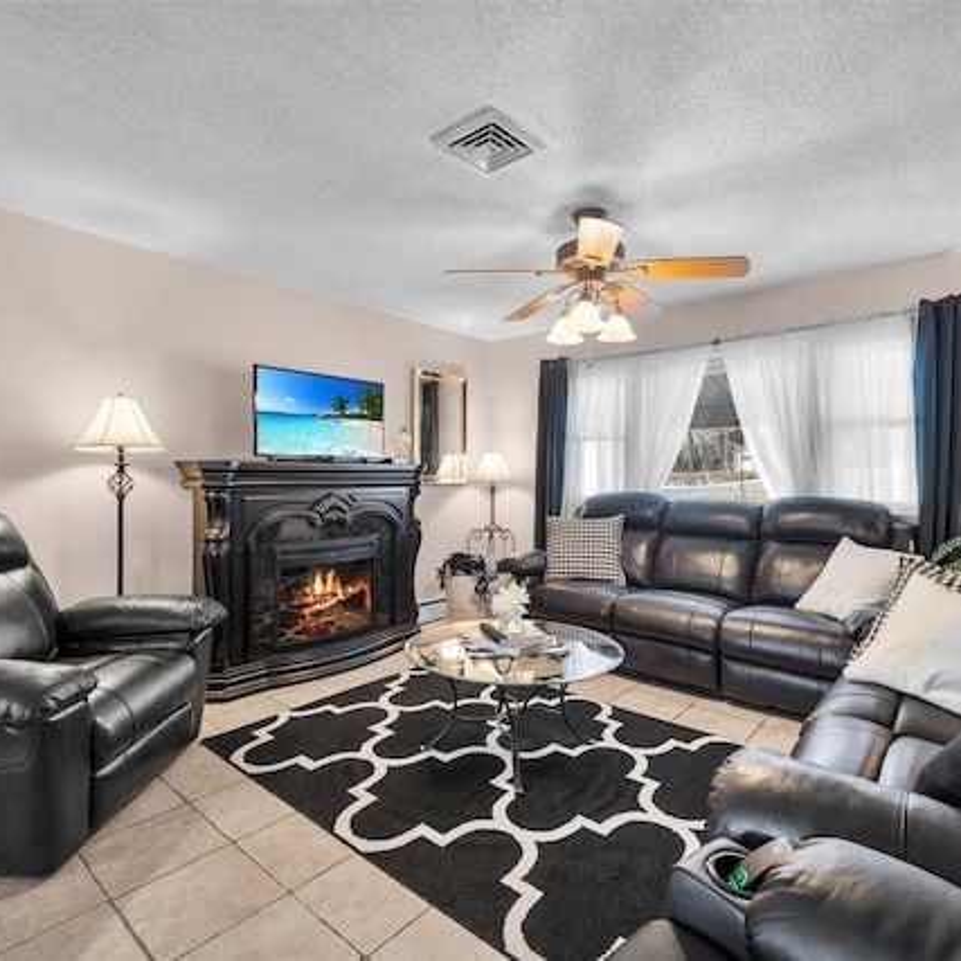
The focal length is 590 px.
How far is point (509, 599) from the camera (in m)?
2.670
